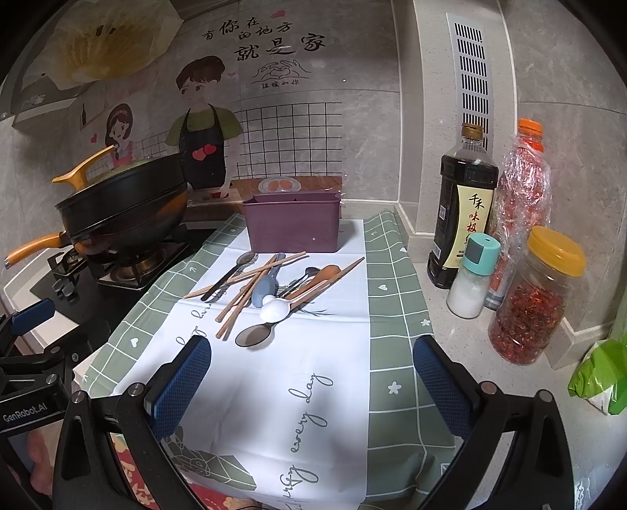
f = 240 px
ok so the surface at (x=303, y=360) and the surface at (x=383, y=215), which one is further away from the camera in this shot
The surface at (x=383, y=215)
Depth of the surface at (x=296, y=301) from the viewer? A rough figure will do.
Around 0.34 m
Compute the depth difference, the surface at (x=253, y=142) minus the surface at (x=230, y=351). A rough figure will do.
Around 0.29 m
